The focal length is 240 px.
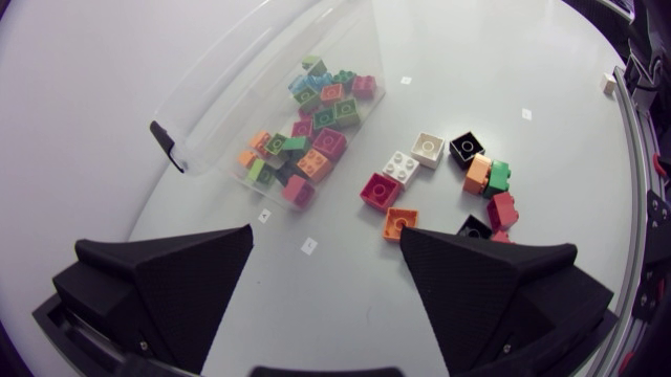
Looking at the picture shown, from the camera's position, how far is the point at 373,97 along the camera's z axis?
1.047 feet

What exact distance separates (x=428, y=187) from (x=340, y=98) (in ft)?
0.461

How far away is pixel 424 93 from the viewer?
0.315 m

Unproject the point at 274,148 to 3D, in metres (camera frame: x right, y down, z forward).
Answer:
(-0.046, -0.020, 0.208)

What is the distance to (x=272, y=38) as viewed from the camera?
0.320 m

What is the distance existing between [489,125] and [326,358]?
340mm

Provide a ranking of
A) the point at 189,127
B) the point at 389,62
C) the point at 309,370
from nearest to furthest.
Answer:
the point at 309,370
the point at 189,127
the point at 389,62

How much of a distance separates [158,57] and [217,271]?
22.69 inches

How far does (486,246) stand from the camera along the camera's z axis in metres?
0.056

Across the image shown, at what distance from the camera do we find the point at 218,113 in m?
0.301

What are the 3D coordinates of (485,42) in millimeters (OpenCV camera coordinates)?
(296, -238, 318)

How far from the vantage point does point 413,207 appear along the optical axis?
0.246 meters

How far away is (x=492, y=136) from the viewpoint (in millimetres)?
243

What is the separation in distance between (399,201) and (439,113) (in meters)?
0.137

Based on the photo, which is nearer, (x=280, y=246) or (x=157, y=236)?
(x=280, y=246)

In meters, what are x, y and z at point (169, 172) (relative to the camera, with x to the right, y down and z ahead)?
(-0.385, 0.003, 0.496)

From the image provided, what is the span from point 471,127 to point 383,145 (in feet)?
0.398

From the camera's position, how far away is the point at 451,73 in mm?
314

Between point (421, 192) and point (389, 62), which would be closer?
point (421, 192)

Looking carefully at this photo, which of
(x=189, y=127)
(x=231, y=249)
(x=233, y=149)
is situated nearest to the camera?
(x=231, y=249)

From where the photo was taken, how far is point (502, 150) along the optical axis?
0.754ft

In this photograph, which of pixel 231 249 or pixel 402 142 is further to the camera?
pixel 402 142

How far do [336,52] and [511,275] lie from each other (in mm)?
231
